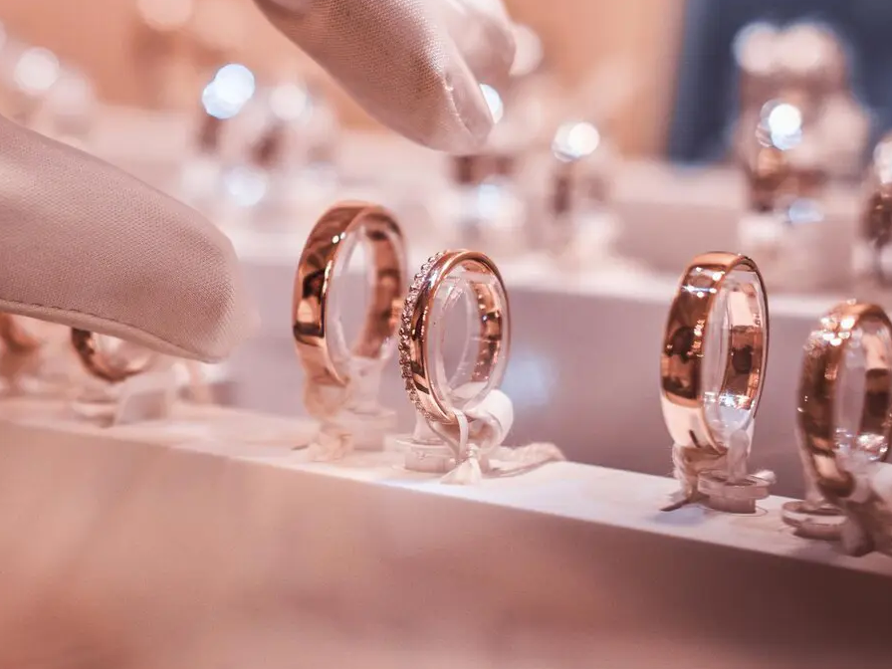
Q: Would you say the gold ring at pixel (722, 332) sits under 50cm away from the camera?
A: yep
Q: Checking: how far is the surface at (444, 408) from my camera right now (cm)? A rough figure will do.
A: I'd estimate 25cm.
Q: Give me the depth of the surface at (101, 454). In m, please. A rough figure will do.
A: I'd say 0.25m.
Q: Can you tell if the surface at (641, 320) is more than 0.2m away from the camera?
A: yep
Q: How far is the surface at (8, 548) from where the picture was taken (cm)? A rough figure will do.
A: 26cm or so.
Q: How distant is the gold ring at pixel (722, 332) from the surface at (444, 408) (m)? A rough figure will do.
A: Estimated: 0.03m.
